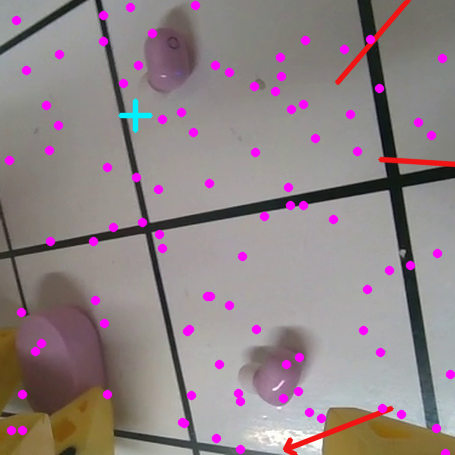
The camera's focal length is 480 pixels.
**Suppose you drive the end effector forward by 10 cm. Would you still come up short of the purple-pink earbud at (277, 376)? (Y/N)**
N

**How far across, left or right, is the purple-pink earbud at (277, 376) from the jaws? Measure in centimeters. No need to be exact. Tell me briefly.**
Maybe 3 cm to the right.

